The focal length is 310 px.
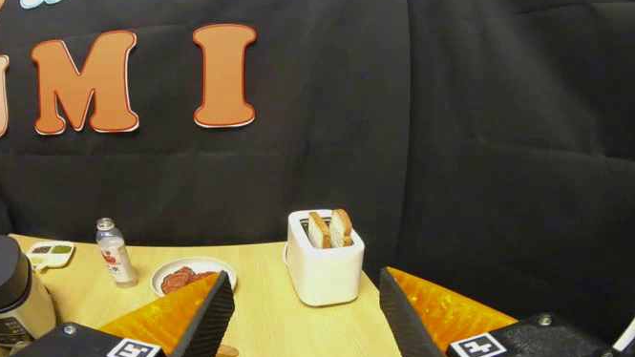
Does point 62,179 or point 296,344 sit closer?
point 296,344

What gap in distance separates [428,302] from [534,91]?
0.69m

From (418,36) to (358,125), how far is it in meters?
0.39

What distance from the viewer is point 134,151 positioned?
724 mm

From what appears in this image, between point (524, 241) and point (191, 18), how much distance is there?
107.2cm

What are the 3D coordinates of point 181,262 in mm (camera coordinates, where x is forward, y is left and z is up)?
(699, 339, -256)

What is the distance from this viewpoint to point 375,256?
1032mm

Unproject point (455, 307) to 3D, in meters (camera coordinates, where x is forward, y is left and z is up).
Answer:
(0.108, -0.058, -0.063)

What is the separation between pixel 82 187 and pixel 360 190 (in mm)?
853

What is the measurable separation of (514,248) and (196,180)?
87.1 cm

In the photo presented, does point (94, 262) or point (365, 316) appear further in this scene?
point (94, 262)

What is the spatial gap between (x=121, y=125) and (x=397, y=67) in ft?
2.69

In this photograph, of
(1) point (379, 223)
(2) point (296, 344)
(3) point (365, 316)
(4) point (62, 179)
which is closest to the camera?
(2) point (296, 344)

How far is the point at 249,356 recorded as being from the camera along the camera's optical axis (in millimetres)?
434

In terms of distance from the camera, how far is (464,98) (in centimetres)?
73.1

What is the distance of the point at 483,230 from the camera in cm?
72.0

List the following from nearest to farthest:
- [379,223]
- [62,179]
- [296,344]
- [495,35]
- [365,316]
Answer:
[296,344], [365,316], [495,35], [62,179], [379,223]

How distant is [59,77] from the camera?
22.78 inches

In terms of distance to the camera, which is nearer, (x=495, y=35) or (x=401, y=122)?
(x=495, y=35)

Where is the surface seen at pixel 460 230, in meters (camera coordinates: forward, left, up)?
(0.787, -0.403, -0.177)

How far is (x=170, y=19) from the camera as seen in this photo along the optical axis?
0.63m

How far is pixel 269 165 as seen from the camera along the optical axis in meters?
0.84

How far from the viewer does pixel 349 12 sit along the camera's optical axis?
0.75 meters
